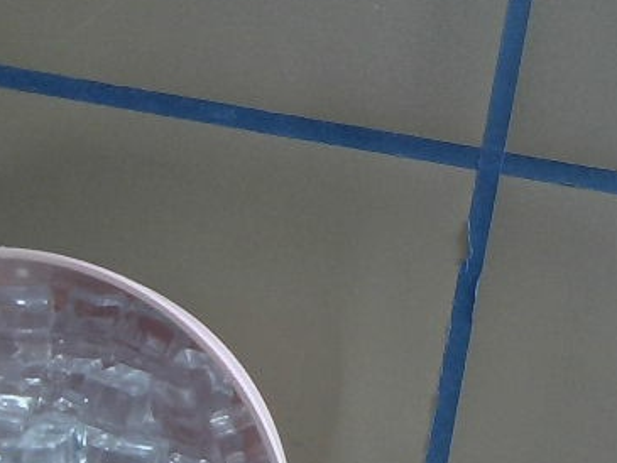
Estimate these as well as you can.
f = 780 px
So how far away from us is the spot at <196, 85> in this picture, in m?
0.361 metres
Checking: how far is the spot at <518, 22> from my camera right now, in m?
0.340 metres
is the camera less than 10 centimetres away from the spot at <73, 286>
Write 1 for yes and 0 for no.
0
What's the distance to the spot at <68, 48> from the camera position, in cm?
36.9 centimetres
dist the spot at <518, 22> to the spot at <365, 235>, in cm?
11.7 centimetres
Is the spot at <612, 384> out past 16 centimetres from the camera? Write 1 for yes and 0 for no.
1
